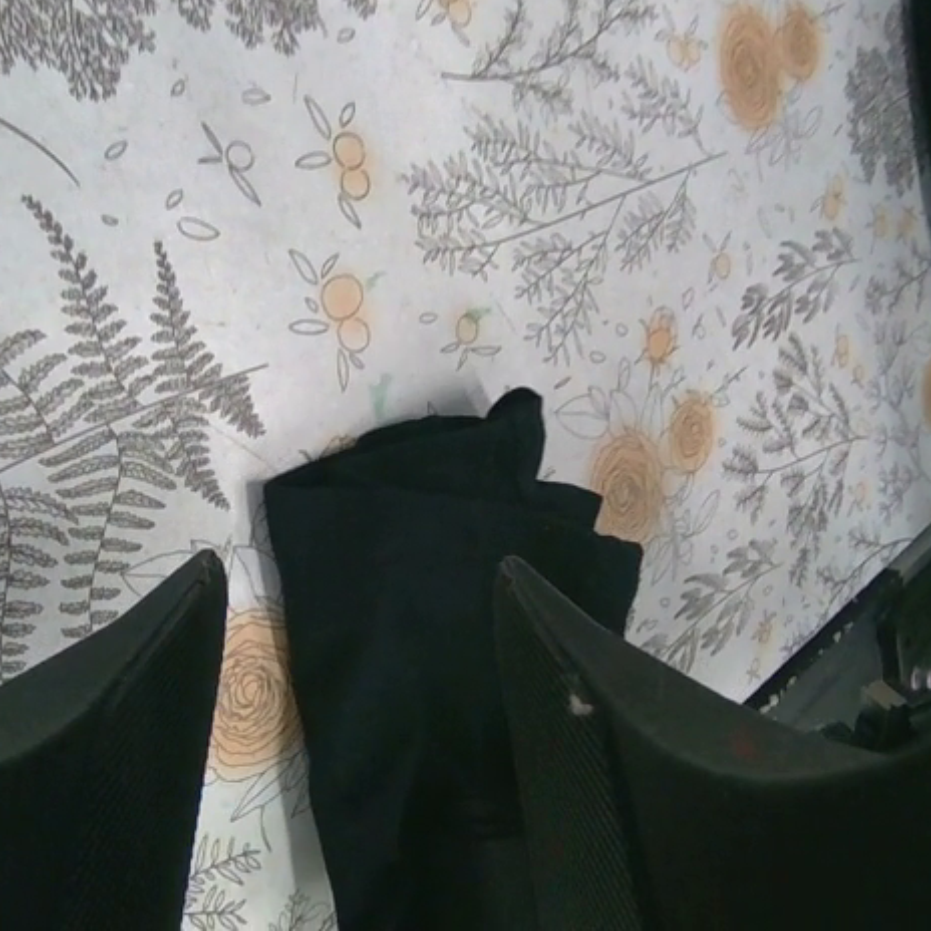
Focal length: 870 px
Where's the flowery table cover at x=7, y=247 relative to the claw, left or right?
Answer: Left
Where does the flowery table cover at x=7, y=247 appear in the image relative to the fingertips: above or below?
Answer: Above
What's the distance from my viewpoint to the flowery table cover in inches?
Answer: About 6.6 inches
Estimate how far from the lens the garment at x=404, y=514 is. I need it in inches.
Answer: About 8.7 inches
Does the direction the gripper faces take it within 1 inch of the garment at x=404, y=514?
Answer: No
